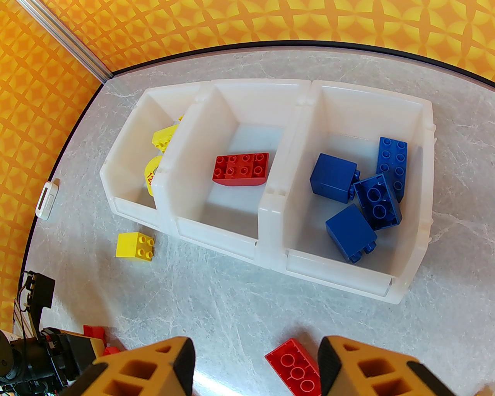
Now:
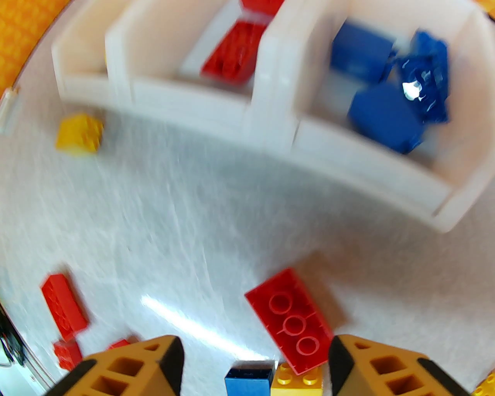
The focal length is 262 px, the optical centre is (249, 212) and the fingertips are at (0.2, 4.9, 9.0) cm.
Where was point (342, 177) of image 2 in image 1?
[318, 283]
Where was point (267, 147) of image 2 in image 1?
[272, 268]
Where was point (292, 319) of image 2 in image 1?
[296, 369]
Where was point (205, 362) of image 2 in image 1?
out of view
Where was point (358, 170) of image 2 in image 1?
[328, 278]
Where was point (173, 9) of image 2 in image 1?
[196, 154]
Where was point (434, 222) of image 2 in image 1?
[386, 300]
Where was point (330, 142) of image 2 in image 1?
[308, 264]
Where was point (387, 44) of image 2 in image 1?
[352, 167]
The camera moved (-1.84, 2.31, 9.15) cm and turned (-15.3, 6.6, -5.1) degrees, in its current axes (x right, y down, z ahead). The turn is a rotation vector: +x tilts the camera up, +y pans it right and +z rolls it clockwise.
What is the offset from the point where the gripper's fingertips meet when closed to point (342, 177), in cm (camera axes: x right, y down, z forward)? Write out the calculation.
Match in image 1: (318, 283)
Lens distortion: small
Without the rotation = (318, 283) rotated by (15.3, -6.6, 5.1) degrees = (281, 215)
Shift in x = 281 - 342 = -61 px
Pixels from centre = 281 - 249 = 32 px
Depth = (focal length * move right - pixels from centre * move ahead) / shift = (262 * (-1.84) - 32 * 9.15) / (-61) = (-482.08 - 292.8) / (-61) = -774.88 / (-61) = 12.7 cm
Right of the camera: about 4.7 cm
Down from the camera: about -1.8 cm
From the fingertips = (right, down, depth) - fingertips = (4.7, -1.8, 12.7) - (0.2, 4.9, 9.0) = (4.5, -6.7, 3.7) cm
Would closing now pinch that exact spot? no
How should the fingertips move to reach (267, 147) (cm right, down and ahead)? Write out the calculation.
Match in image 1: (272, 268)
Lens distortion: small
Without the rotation = (272, 268) rotated by (15.3, -6.6, 5.1) degrees = (240, 198)
Shift in y = 198 - 147 = 51 px
Pixels from centre = 198 - 212 = -14 px
Depth = (focal length * move down - pixels from centre * move ahead) / shift = (262 * 2.31 - (-14) * 9.15) / 51 = (605.22 - (-128.1)) / 51 = 733.32 / 51 = 14.4 cm
Right of the camera = (x - centre x) * depth / focal length = (267 - 249) * 14.4 / 262 = 1.0 cm
Down from the camera = (y - centre y) * depth / focal length = (147 - 212) * 14.4 / 262 = -3.6 cm
From the fingertips = (right, down, depth) - fingertips = (1.0, -3.6, 14.4) - (0.2, 4.9, 9.0) = (0.8, -8.5, 5.4) cm
Would closing now pinch that exact spot? no
